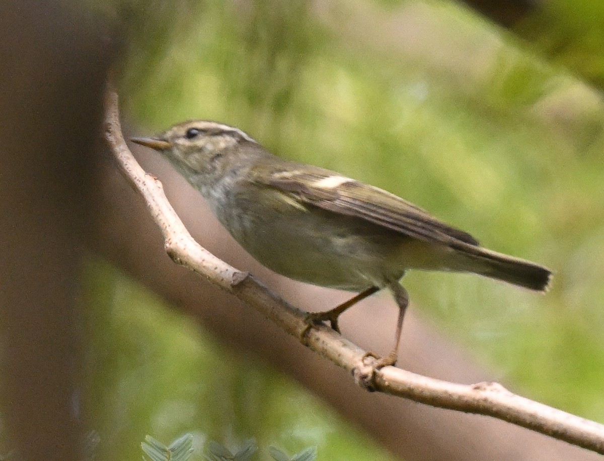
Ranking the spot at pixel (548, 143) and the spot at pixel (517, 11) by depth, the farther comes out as the spot at pixel (548, 143).
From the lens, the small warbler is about 23.7 cm away.
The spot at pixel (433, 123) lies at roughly 29.3 cm from the camera.
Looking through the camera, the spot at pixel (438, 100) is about 29.5 cm away.
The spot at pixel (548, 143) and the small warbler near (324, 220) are 8.6 cm apart.
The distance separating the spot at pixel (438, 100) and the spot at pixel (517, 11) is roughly 7.3 cm.
